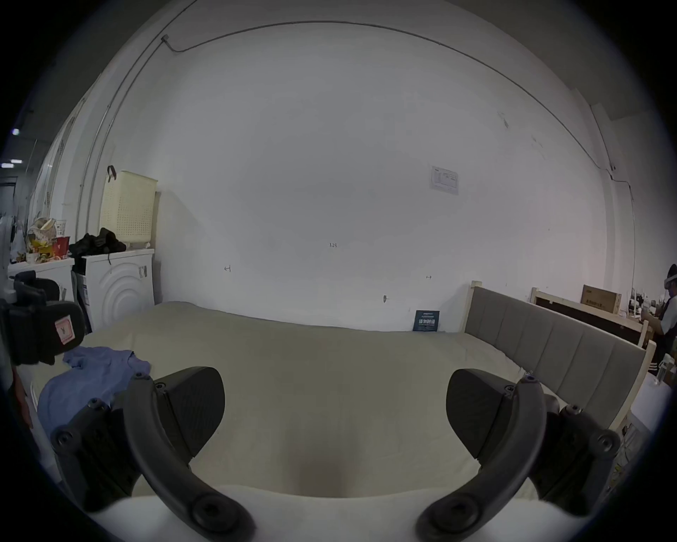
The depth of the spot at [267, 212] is 1.101 metres.
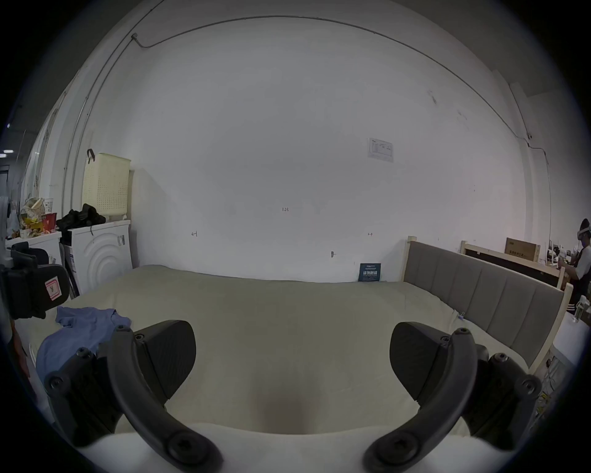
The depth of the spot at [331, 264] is 1.188 metres.
